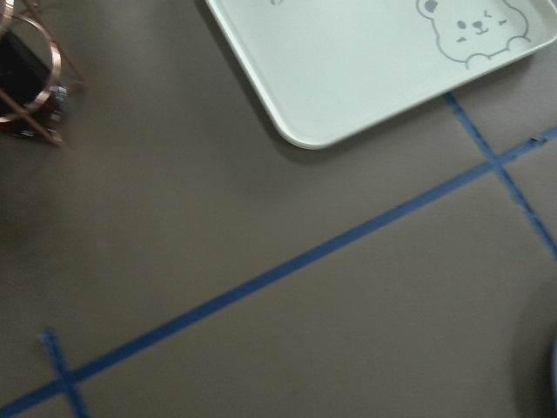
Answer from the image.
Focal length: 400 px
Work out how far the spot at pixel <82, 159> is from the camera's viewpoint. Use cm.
Roughly 33.1 centimetres from the viewpoint.
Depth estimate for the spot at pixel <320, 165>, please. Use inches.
Maybe 13.5 inches.
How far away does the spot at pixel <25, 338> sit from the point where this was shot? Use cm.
The camera is 29.6 centimetres from the spot at pixel <25, 338>.
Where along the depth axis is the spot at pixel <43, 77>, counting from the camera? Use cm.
The camera is 32.6 centimetres from the spot at pixel <43, 77>.
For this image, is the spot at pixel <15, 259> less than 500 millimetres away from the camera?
yes
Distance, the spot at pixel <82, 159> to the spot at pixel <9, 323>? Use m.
approx 0.135 metres
